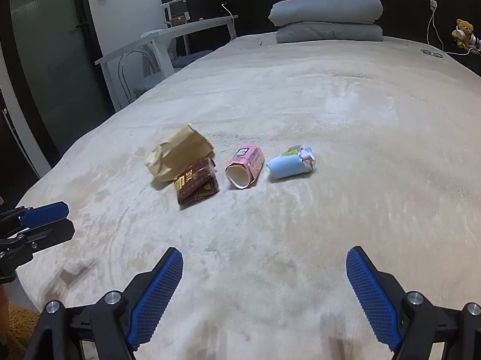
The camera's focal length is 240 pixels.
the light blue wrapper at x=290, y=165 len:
5.0 cm
